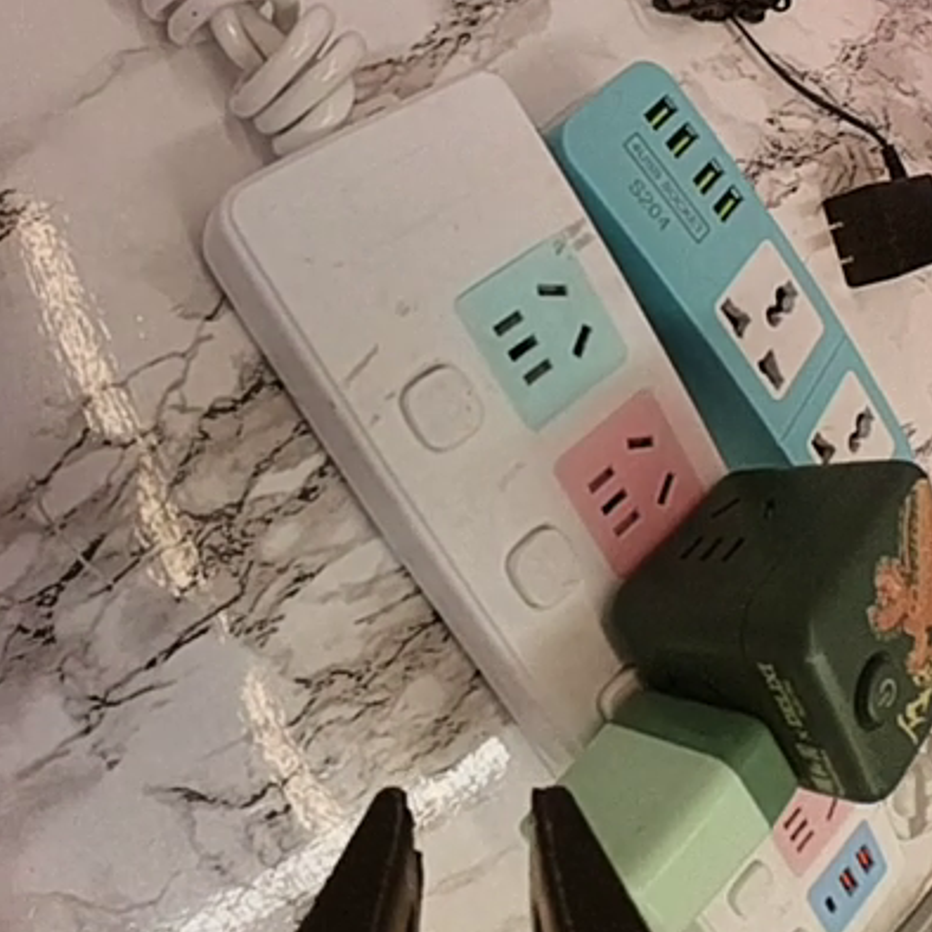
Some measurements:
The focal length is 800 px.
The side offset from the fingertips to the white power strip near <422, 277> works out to 1 centimeter to the left.
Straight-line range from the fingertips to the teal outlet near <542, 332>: 11 centimeters.
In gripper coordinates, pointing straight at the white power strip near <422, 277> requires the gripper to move up.
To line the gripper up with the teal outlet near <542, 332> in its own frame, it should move 2 centimeters to the right and 3 centimeters up.
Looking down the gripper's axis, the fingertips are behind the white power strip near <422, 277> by 10 centimeters.
